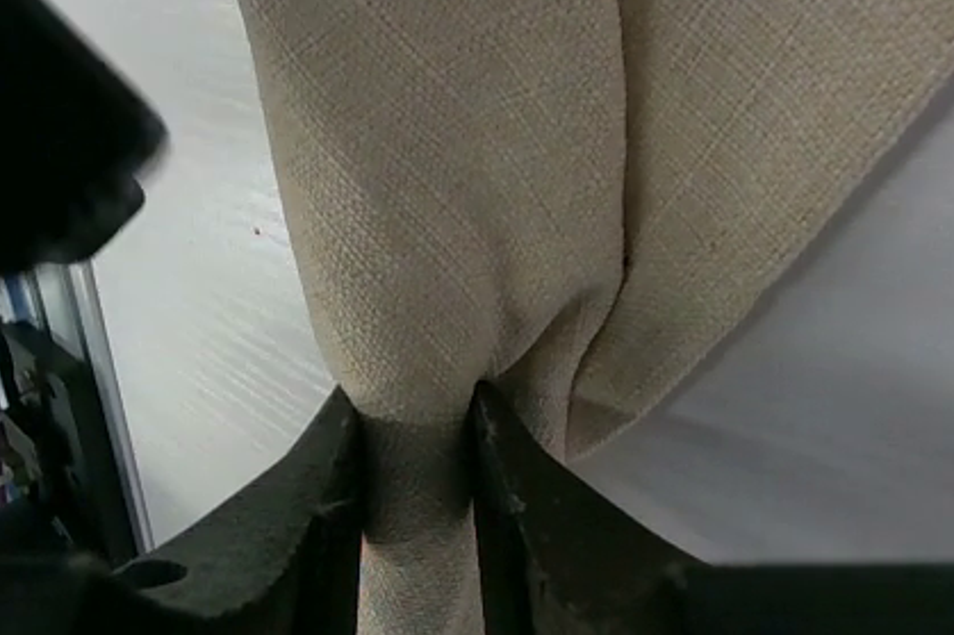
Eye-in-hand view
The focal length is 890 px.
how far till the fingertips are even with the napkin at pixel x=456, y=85 1.4 cm
